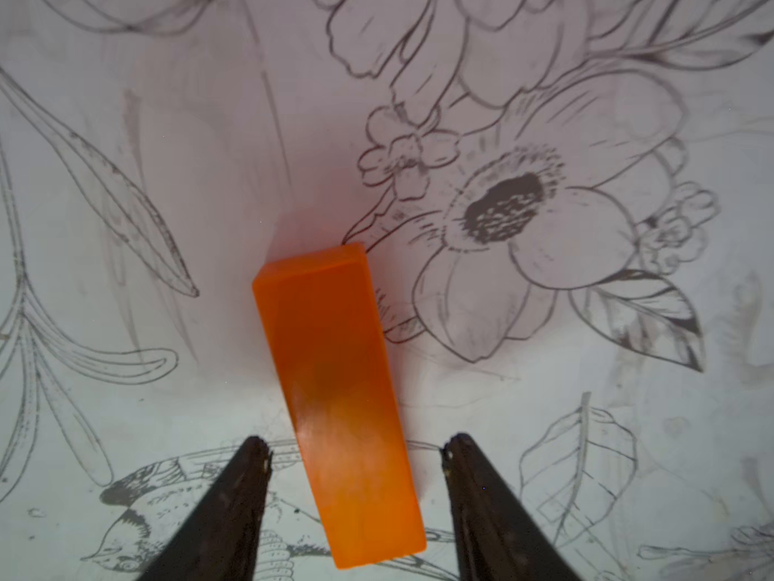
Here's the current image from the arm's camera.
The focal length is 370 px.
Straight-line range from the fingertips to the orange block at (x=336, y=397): 15 millimeters.
